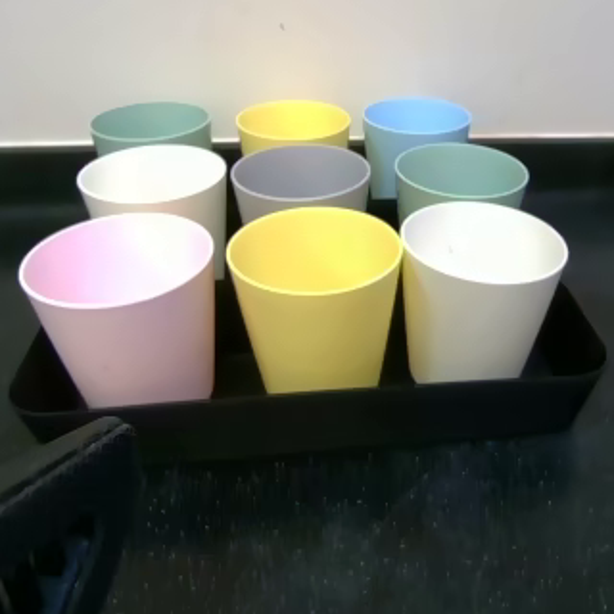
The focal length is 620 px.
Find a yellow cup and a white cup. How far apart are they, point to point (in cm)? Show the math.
Yellow cup: pixel (313, 256), depth ≈ 30.1 cm
White cup: pixel (484, 259), depth ≈ 30.4 cm
Gap in the image plane ≈ 8.3 cm
Depth gap = 30.4 - 30.1 = 0.3 cm
Total distance = sqrt(gap in the image plane^2 + depth gap^2) = sqrt(8.3^2 + 0.3^2) = 8.3 cm
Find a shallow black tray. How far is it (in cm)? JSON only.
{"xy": [246, 423], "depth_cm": 26.4}
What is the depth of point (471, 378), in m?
0.283
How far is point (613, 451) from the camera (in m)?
0.292
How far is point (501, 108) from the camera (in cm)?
48.6
